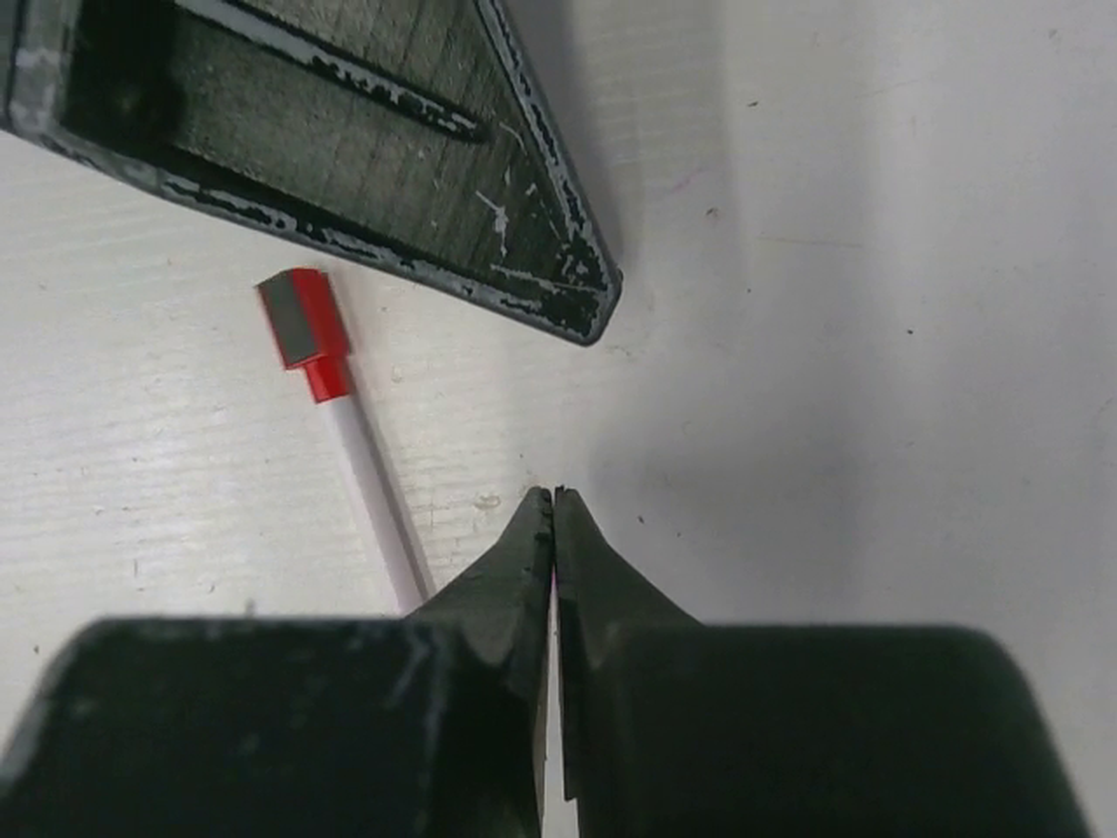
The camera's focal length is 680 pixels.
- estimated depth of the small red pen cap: 6.8 in
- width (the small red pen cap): 0.7 in
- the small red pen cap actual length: 1.4 in
